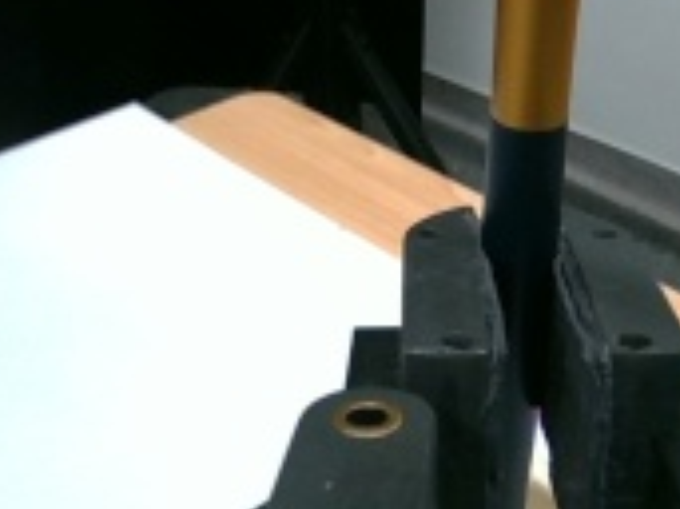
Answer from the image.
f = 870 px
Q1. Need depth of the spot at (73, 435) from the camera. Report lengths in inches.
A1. 13.6 inches

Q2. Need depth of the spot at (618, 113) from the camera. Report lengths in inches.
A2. 58.8 inches

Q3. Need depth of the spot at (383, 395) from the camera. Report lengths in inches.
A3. 2.9 inches

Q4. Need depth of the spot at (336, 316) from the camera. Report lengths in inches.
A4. 15.4 inches

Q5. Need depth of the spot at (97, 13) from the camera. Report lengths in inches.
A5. 50.4 inches

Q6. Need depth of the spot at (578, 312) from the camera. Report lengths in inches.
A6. 3.4 inches

